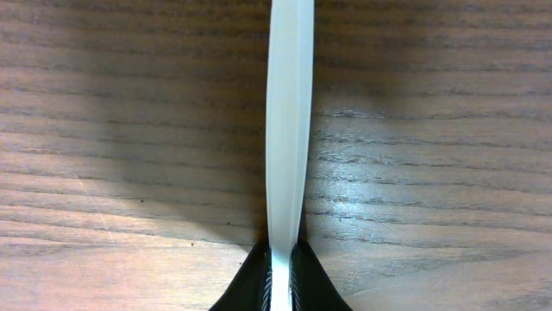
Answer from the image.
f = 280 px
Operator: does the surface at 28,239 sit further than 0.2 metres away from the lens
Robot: no
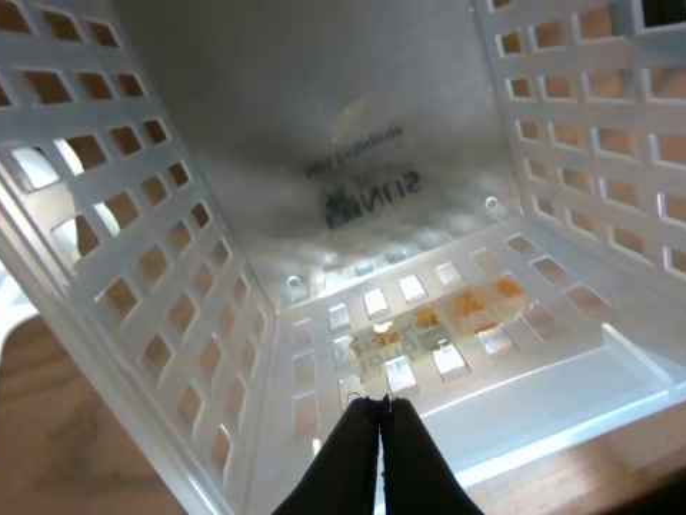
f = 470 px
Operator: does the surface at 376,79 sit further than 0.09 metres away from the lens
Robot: yes
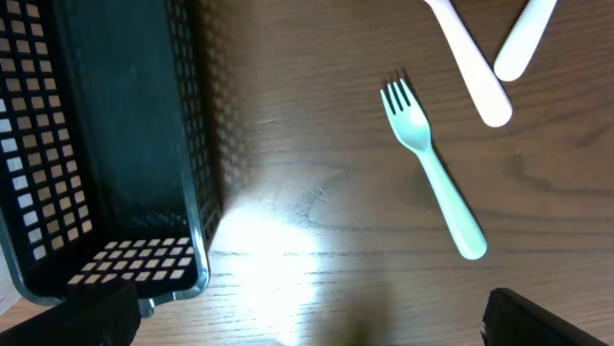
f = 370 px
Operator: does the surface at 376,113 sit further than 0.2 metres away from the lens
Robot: yes
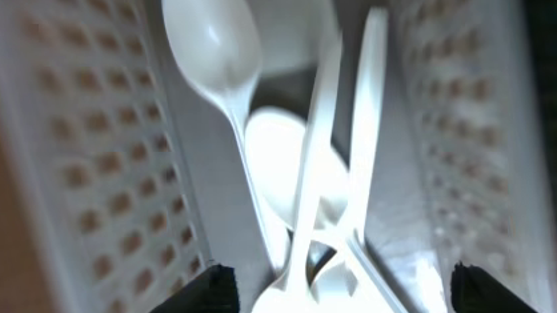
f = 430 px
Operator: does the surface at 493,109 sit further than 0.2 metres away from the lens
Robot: no
